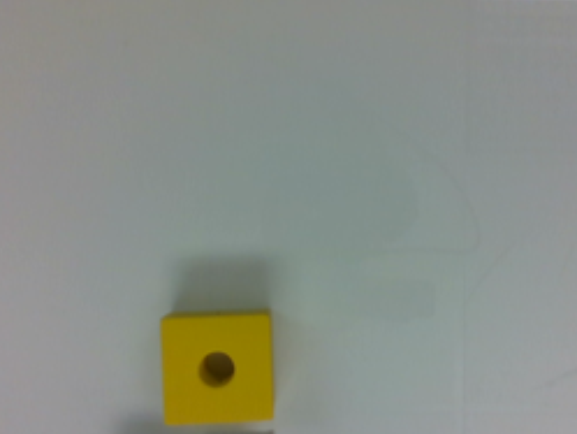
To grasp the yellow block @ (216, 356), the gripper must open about 4.9 cm.
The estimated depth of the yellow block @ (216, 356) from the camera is 34.1 cm.
